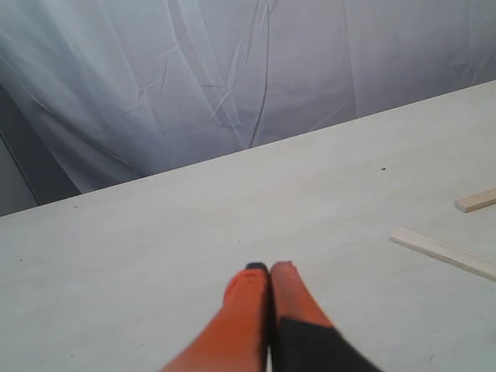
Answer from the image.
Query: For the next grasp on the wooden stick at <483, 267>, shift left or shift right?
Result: Right.
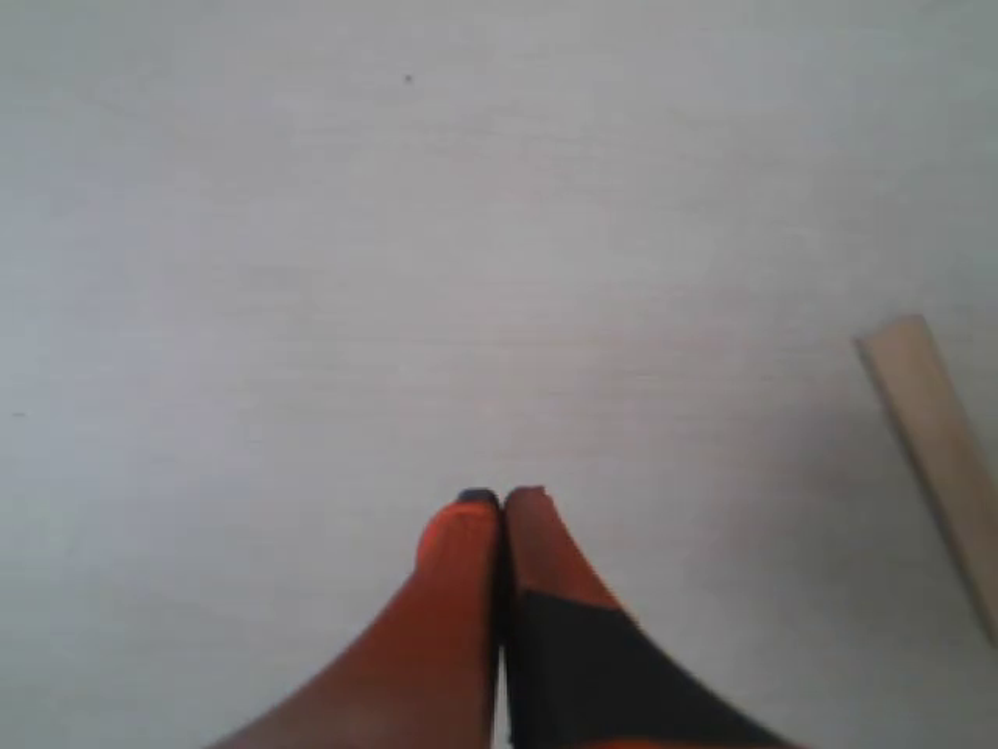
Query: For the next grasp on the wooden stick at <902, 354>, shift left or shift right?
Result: Right.
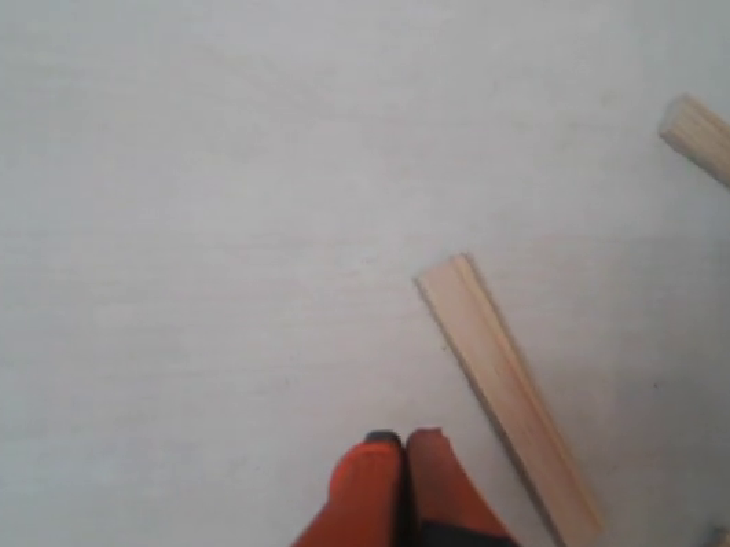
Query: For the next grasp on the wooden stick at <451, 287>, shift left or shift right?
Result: Right.
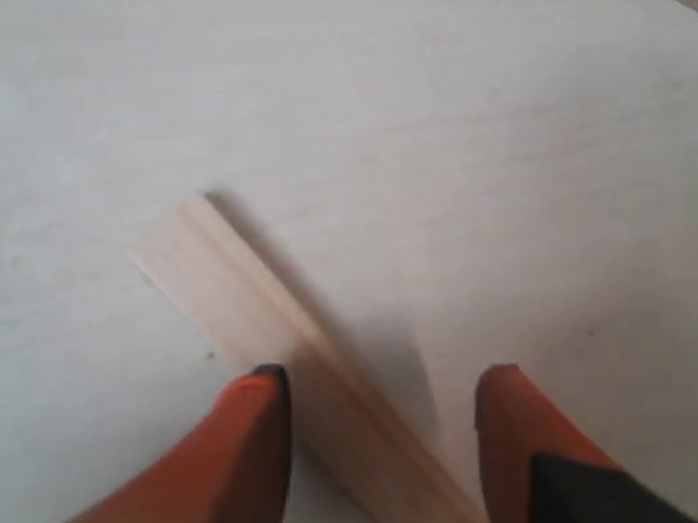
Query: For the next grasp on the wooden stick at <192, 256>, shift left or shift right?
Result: Left.
